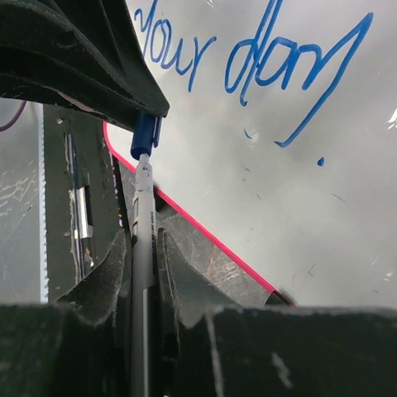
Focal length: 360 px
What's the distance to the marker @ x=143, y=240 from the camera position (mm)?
I'd say 125 millimetres.
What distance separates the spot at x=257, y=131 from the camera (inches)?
I'd say 9 inches.
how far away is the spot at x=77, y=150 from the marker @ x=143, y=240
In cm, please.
Estimated: 37 centimetres.
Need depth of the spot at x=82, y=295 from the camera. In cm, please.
Close to 8 centimetres.
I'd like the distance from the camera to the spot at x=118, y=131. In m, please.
0.36 metres from the camera.
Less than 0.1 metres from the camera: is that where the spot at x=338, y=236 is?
No.
